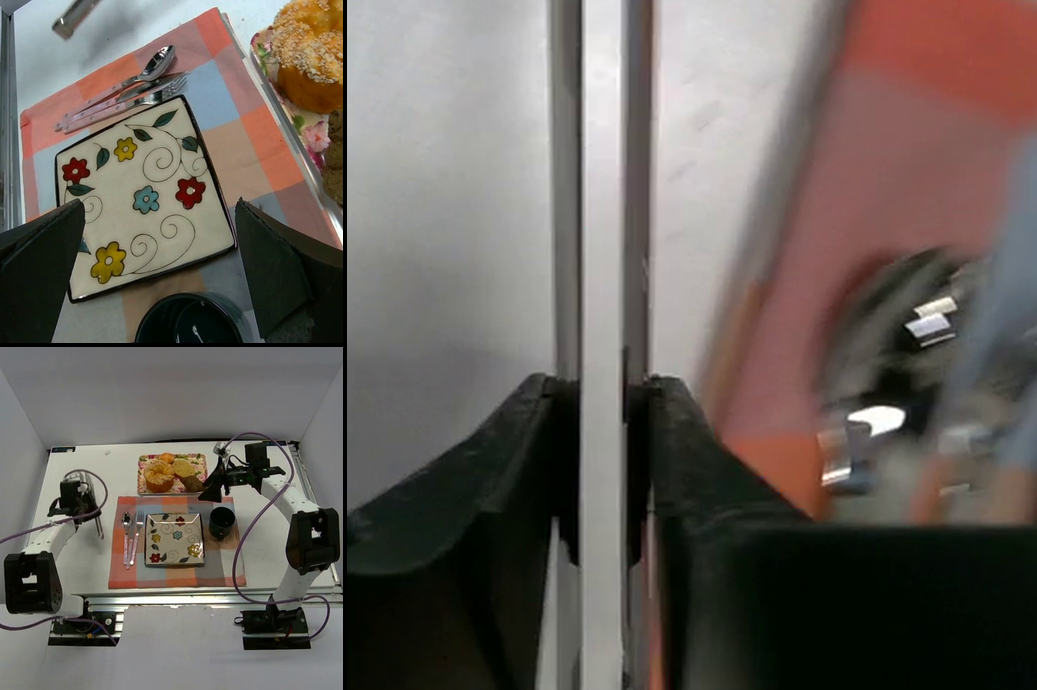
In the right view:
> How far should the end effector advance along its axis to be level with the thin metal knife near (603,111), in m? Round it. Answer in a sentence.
Ignoring sideways offset, the thin metal knife near (603,111) is ahead of the fingertips along the gripper's pointing direction by 0.09 m.
